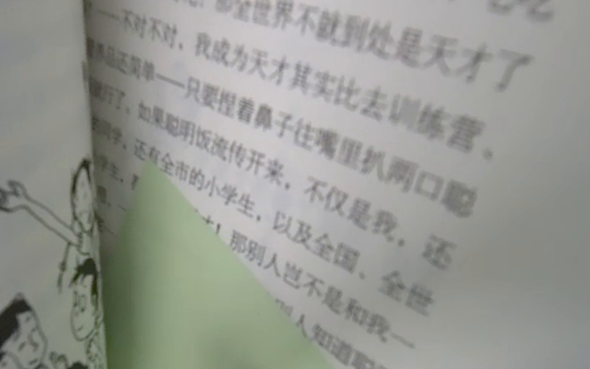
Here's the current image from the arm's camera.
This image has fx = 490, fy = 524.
farther from camera: the book at (287, 62) or the green sticky note at (213, 363)?
the green sticky note
Depth reading at the spot at pixel (380, 192) (millimeters)?
73 mm
Where along the depth axis is the spot at pixel (49, 179), counting from the camera (millimeters)?
85 mm
I'm trying to figure out if the spot at pixel (551, 343) or the spot at pixel (211, 312) is closer to the camera. Which?
the spot at pixel (551, 343)
Let me check the distance from the green sticky note at (213, 363) to the book at (287, 62). I need it in millimeters.
59 mm
What distance separates the spot at pixel (354, 24) from the camera (millimeters)?
68 mm
